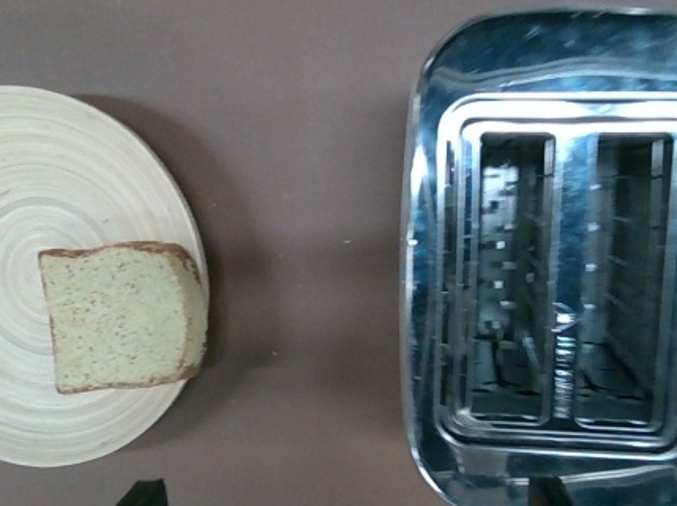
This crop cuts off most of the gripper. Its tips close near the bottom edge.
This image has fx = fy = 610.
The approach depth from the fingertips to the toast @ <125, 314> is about 30.5 centimeters.
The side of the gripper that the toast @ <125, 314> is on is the left.
